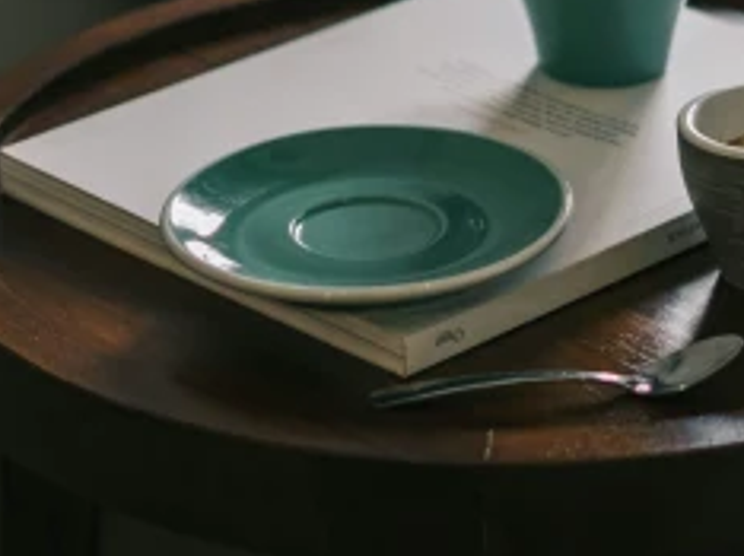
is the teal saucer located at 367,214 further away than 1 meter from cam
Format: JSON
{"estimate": true}
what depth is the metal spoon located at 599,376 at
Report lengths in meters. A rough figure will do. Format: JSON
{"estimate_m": 1.6}
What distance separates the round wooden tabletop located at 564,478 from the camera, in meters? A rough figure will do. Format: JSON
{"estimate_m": 1.5}
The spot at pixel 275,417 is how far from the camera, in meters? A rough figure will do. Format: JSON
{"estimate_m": 1.6}
